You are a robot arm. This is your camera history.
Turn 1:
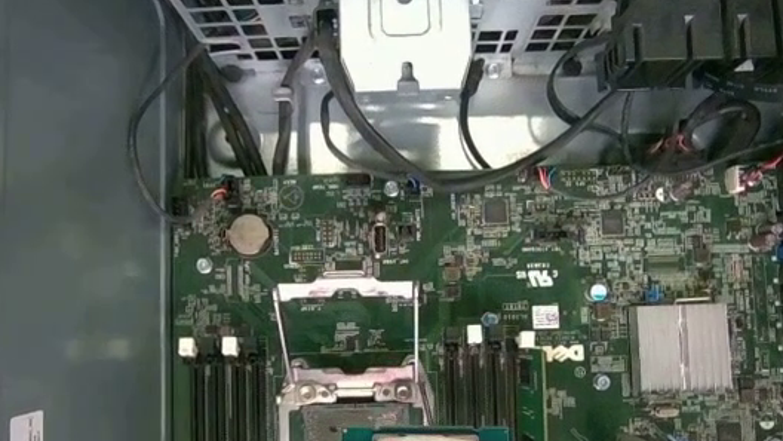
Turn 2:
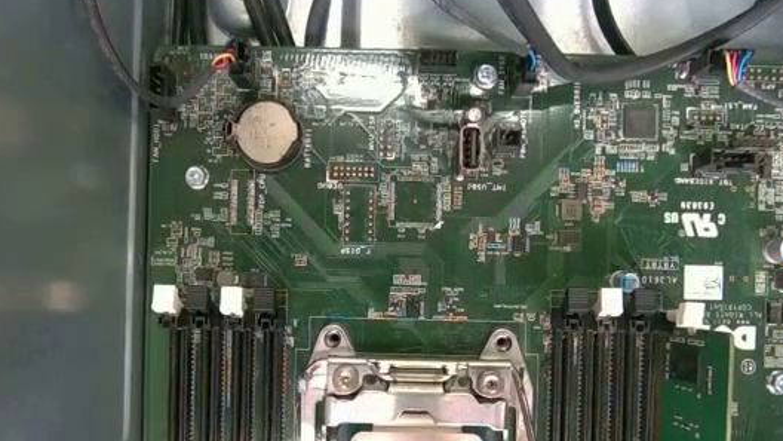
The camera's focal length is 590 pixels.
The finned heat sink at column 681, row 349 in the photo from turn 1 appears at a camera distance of 27.8 cm.
